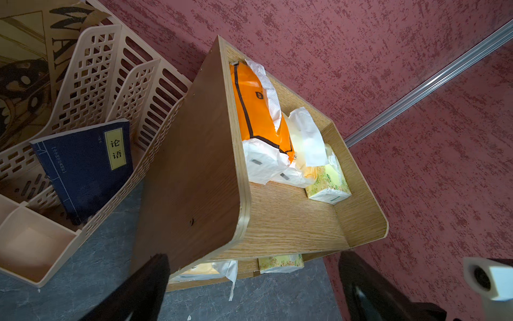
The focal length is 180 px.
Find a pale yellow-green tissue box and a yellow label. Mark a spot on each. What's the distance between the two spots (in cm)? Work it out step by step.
Pale yellow-green tissue box: pixel (284, 263), depth ≈ 35.2 cm
Yellow label: pixel (113, 135), depth ≈ 34.4 cm
Difference across the image ≈ 40.3 cm
Depth difference = 35.2 − 34.4 = 0.8 cm
Distance = √(difference across the image² + depth difference²) = √(40.3² + 0.8²) = 40.3 cm
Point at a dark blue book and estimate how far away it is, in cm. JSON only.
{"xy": [84, 157], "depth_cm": 31.9}
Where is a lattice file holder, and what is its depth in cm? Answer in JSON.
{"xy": [104, 65], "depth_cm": 35.7}
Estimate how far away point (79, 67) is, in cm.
31.3
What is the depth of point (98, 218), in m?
0.34
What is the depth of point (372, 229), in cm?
32.6
